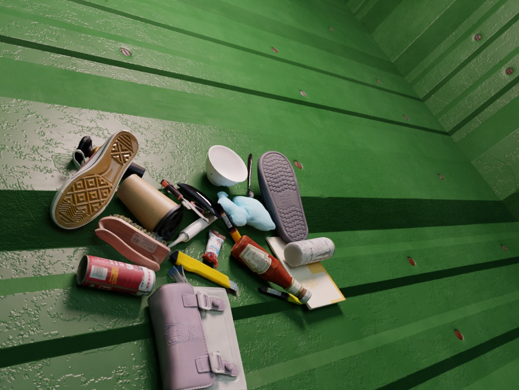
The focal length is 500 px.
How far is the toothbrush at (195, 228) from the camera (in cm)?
109.1
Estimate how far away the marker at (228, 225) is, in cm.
116.0
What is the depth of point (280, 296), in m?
1.13
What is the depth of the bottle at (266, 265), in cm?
112.9
